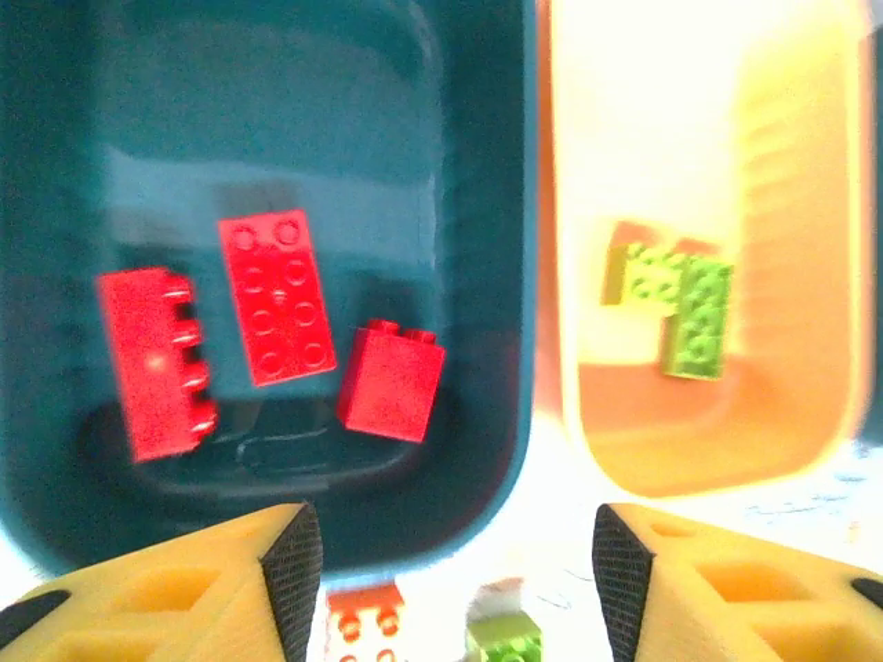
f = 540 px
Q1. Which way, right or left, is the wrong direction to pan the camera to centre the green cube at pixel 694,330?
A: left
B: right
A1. A

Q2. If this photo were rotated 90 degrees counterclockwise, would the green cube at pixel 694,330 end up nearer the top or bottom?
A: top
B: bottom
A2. A

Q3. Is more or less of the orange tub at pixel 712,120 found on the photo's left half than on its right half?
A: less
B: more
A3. A

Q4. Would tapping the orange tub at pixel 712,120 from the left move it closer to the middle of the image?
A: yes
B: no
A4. B

